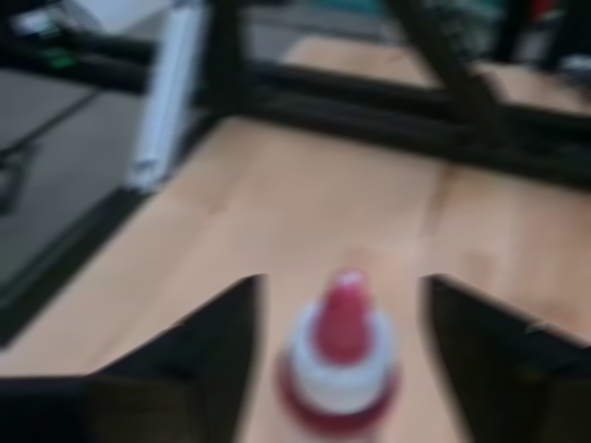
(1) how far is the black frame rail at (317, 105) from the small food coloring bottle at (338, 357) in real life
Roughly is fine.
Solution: Approx. 28 centimetres.
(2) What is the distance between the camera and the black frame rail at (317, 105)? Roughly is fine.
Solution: Approx. 34 centimetres.
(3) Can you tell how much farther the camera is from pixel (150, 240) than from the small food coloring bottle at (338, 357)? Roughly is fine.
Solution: Approx. 17 centimetres.
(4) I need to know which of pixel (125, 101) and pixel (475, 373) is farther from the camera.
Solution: Pixel (125, 101).
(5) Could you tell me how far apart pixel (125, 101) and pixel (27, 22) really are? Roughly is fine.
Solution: Approx. 13 centimetres.
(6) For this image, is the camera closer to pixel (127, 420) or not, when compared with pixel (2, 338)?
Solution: Yes.
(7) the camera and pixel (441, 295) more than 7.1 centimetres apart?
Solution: Yes.
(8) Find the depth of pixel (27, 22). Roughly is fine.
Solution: Approx. 40 centimetres.
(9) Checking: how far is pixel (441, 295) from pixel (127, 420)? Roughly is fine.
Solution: Approx. 7 centimetres.
